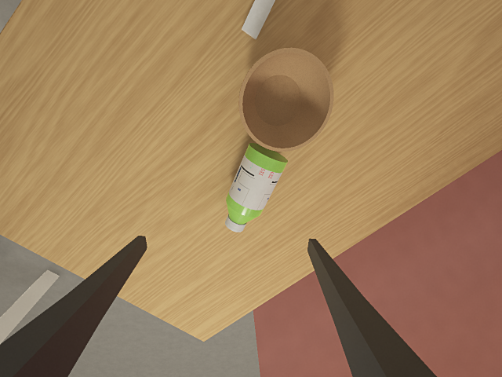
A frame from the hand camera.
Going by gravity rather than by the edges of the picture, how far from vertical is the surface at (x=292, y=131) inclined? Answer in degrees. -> 34
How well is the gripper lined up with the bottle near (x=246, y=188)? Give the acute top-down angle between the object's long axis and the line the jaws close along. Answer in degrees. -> 68
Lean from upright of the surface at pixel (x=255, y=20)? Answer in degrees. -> 90
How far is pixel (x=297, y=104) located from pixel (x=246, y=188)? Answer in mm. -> 126
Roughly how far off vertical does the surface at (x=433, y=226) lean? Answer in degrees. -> 0
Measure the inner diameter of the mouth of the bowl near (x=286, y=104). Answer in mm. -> 96
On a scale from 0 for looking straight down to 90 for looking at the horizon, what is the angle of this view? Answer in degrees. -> 27
